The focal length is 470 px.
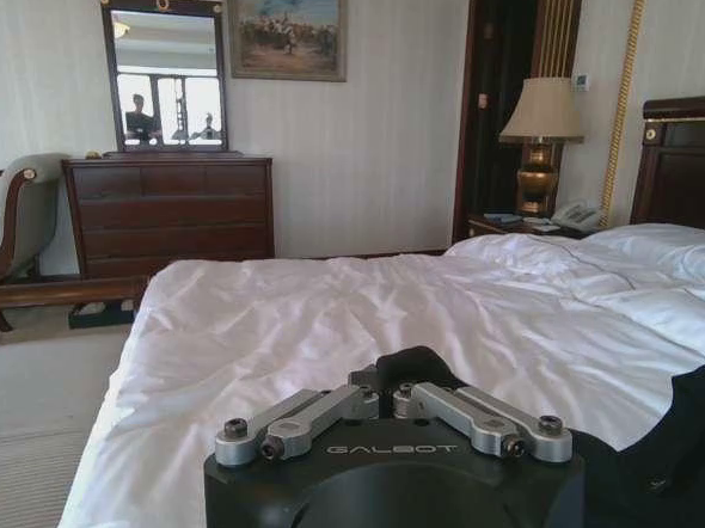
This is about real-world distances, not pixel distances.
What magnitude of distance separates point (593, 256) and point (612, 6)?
1.552m

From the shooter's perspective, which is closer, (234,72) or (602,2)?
(602,2)

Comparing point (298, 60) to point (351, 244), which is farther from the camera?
point (351, 244)

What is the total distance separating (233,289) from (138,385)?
0.511 metres

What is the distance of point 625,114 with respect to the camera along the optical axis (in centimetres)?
225.4

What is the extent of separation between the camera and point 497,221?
242.9 centimetres

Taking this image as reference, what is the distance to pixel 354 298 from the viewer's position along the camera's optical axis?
1.212 metres

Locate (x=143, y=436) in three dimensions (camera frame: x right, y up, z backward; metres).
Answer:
(-0.277, -0.230, -0.620)

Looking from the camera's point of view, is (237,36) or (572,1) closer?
(572,1)

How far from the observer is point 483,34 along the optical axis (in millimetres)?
3415

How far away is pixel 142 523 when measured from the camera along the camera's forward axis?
466 millimetres

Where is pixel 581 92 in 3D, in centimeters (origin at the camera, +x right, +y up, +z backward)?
(121.8, 91.3, -250.5)

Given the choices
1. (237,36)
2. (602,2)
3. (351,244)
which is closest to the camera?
(602,2)

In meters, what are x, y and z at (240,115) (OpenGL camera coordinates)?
(-0.759, 1.010, -3.206)

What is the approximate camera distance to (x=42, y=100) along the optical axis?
283.2 cm

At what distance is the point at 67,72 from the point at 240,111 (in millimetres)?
1038

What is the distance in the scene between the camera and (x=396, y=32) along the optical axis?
3376mm

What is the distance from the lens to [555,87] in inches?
92.29

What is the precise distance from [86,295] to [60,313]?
1.529 meters

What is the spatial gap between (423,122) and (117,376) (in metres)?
3.231

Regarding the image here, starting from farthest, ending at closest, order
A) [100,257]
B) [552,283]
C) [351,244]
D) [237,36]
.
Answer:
1. [351,244]
2. [237,36]
3. [100,257]
4. [552,283]

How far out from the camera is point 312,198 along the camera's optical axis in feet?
11.508

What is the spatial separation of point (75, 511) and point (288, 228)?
10.023 feet
